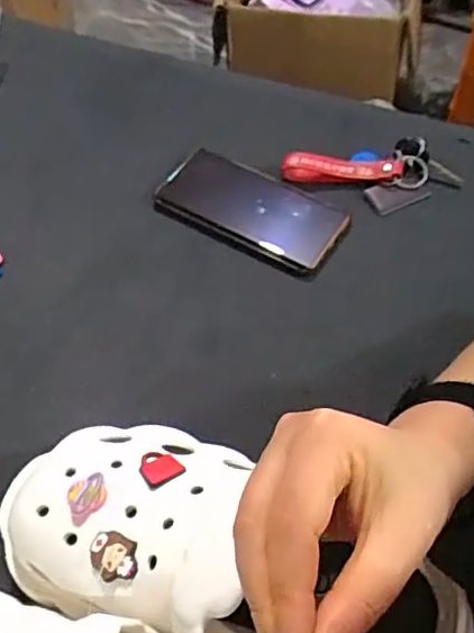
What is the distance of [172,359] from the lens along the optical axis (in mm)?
471

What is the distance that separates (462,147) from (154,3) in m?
1.829

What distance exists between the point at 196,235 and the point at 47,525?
0.276 m

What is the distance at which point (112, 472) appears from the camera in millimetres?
359

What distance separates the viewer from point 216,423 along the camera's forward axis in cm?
46.0

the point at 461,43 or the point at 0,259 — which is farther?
the point at 461,43

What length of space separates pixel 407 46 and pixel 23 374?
1.455 m

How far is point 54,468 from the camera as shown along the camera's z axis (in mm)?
371

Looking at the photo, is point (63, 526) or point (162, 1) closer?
point (63, 526)

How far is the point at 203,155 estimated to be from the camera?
0.578 m

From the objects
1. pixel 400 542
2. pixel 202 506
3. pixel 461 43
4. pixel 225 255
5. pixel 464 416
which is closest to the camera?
pixel 400 542

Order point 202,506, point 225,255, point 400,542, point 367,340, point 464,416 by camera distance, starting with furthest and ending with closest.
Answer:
point 225,255, point 367,340, point 202,506, point 464,416, point 400,542

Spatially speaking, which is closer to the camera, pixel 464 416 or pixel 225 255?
pixel 464 416

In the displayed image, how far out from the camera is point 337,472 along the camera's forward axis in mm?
231

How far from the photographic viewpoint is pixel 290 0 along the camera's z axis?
1566 mm

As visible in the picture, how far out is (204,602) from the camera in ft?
0.897

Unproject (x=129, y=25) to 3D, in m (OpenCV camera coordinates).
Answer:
(-0.340, -0.922, 2.056)

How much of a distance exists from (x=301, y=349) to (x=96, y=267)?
0.187 meters

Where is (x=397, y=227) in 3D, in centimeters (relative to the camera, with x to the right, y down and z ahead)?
(13.5, -7.5, 54.0)

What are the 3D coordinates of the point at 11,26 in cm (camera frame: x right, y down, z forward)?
(-23.4, -30.0, 67.4)

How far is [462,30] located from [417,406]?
2.025 meters

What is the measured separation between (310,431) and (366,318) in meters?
0.258

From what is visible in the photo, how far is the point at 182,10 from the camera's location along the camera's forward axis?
2126 millimetres
